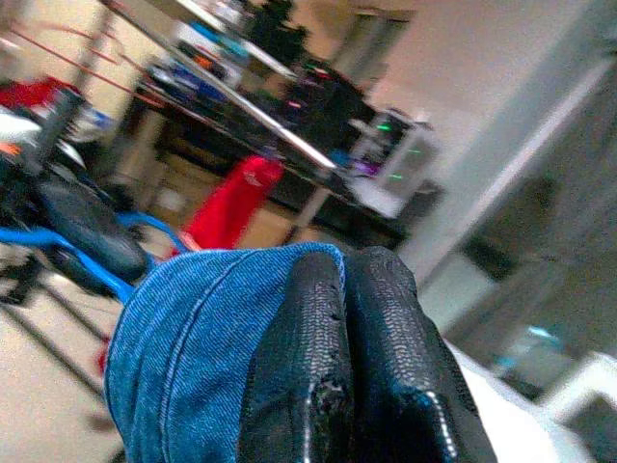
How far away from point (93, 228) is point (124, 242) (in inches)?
0.64

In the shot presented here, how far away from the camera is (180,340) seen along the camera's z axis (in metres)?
0.10

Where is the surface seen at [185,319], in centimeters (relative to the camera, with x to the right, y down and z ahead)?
(-3.3, 2.5, 10.8)

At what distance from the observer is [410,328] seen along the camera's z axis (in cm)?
6.3

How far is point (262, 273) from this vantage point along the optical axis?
11.1 centimetres

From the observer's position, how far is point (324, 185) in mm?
909

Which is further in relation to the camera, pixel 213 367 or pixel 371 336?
pixel 213 367

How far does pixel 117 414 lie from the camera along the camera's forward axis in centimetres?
11.7

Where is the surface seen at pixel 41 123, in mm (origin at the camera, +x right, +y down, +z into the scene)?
(-134, -54, 198)

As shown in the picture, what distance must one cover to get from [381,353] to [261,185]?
2.892 ft

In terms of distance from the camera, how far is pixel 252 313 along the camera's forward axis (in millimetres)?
106

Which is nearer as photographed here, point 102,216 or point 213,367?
point 213,367

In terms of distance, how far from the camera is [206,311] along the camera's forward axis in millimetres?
107

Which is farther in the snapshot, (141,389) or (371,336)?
(141,389)

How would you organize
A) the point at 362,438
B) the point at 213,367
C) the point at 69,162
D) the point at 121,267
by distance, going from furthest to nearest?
the point at 69,162 > the point at 121,267 > the point at 213,367 > the point at 362,438

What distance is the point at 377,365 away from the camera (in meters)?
0.06

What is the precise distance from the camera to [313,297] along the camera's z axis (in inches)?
2.68

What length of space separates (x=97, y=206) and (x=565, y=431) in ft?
3.57

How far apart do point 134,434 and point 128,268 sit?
7.9 centimetres

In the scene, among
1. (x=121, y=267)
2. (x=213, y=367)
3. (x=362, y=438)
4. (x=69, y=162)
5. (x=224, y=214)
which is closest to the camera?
(x=362, y=438)

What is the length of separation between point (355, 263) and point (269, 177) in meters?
0.85

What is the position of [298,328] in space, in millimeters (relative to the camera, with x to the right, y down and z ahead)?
(-1, 16, 63)
